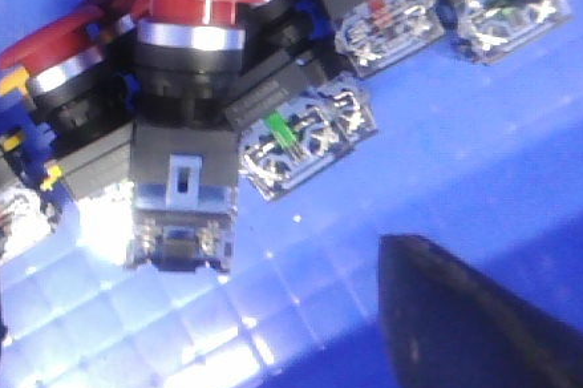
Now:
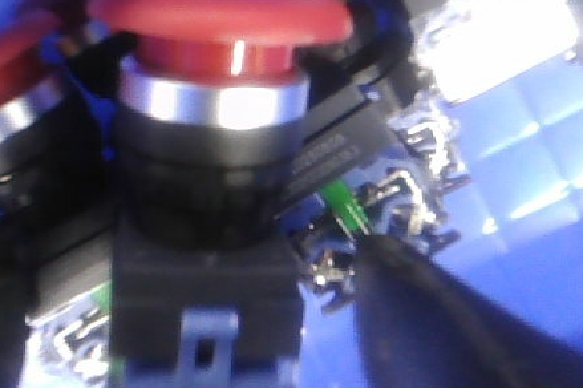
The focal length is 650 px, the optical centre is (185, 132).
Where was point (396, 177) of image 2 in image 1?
[312, 111]
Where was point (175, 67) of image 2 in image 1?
[168, 17]
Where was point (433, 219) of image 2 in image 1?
[336, 139]
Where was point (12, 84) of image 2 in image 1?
[72, 48]
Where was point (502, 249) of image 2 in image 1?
[417, 195]
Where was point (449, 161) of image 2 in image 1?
[365, 119]
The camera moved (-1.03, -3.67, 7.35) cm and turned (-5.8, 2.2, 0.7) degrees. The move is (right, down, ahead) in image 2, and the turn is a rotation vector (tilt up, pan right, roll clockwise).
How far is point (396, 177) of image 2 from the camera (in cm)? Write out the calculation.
Same point in image 1: (312, 111)
Lens distortion: small
With the camera's turn undone = (312, 111) rotated by (5.8, -2.2, -0.7) degrees = (287, 44)
Shift in y = 44 − 177 = -133 px
Pixels from centre = 44 − 132 = -88 px
Depth = (focal length × move down − pixels from centre × move ahead) ÷ shift = (650 × (-3.67) − (-88) × 7.35) ÷ (-133) = (-2385.5 − (-646.8)) ÷ (-133) = -1738.7 ÷ (-133) = 13.1 cm
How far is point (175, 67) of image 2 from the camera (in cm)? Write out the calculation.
Same point in image 1: (168, 17)
Lens distortion: small
With the camera's turn undone = (168, 17) rotated by (5.8, -2.2, -0.7) degrees = (140, -52)
Shift in y = -52 − 67 = -119 px
Pixels from centre = -52 − 132 = -184 px
Depth = (focal length × move down − pixels from centre × move ahead) ÷ shift = (650 × (-3.67) − (-184) × 7.35) ÷ (-119) = (-2385.5 − (-1352.4)) ÷ (-119) = -1033.1 ÷ (-119) = 8.7 cm
